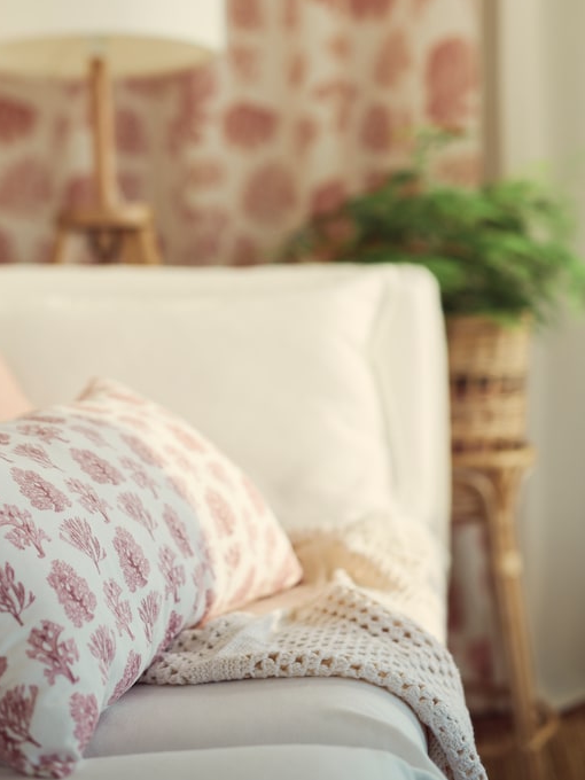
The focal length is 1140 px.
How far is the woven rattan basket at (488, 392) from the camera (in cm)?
189.2
